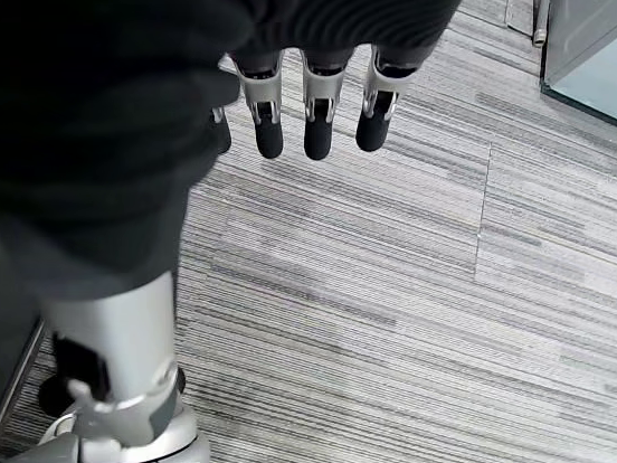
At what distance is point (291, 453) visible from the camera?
52.5 cm

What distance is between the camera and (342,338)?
1.913ft

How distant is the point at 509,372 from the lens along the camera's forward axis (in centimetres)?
61.9

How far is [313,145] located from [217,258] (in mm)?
430

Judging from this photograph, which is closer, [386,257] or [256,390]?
[256,390]

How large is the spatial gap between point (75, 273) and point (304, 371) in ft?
1.682

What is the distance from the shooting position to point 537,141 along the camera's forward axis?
762 millimetres

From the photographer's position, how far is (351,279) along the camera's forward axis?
2.012 ft

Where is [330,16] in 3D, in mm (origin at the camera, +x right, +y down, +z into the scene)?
(4, -43, 72)

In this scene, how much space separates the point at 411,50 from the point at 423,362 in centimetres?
59.6

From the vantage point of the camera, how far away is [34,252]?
0.282 ft

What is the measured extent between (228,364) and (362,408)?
0.732 feet

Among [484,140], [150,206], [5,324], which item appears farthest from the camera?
[484,140]

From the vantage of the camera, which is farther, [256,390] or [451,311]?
[451,311]

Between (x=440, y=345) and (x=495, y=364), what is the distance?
10.1 cm

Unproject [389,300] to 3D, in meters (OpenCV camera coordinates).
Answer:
(0.139, 0.119, 0.615)

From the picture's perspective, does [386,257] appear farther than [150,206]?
Yes

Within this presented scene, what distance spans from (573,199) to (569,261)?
132 millimetres

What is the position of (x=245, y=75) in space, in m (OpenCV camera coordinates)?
(-0.023, -0.056, 0.126)

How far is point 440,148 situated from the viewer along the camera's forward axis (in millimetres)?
717

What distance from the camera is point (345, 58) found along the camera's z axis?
135 mm

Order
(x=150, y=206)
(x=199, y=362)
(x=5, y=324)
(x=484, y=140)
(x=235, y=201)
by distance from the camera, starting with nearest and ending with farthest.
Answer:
(x=150, y=206) → (x=5, y=324) → (x=199, y=362) → (x=235, y=201) → (x=484, y=140)

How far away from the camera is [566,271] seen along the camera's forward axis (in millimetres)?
693
